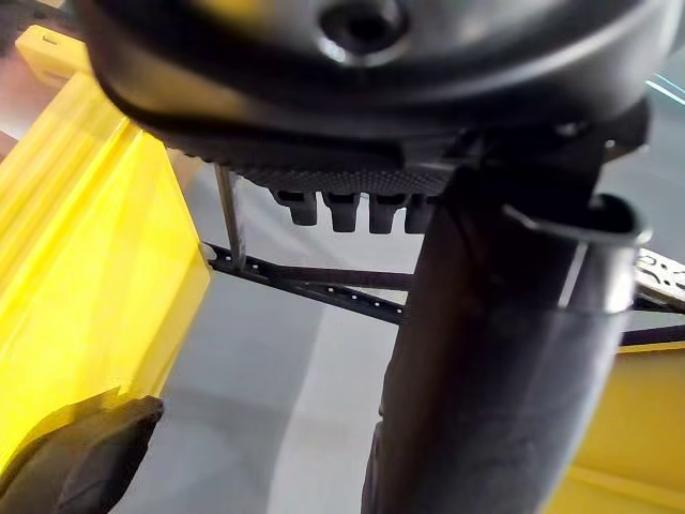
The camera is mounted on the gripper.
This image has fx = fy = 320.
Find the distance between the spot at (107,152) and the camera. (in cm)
Approximately 22.8 centimetres
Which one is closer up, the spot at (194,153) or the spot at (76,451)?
The spot at (194,153)
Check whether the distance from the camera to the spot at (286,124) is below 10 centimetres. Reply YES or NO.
YES
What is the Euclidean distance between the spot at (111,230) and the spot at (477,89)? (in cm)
Approximately 31.0 centimetres
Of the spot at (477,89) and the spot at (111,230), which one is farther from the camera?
The spot at (111,230)
